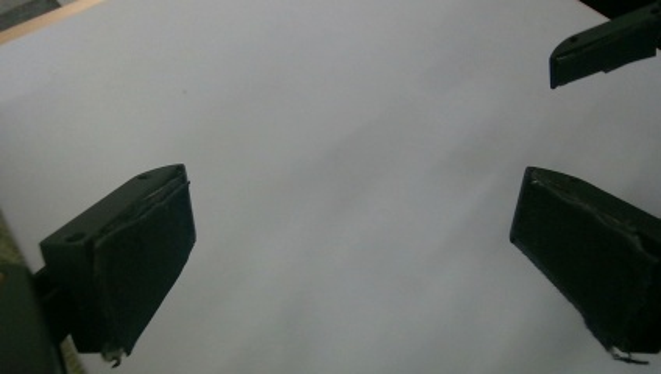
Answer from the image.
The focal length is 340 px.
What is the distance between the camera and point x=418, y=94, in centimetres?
Looks like 27.6 centimetres.
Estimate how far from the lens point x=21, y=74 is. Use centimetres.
25.7 centimetres from the camera.
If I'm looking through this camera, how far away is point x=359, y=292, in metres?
It's roughly 0.207 metres from the lens.
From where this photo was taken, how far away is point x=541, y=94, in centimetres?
Estimated at 28.4 centimetres.
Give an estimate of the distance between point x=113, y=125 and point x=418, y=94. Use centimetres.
It comes to 23.4 centimetres.
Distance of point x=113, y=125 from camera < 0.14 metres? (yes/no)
no
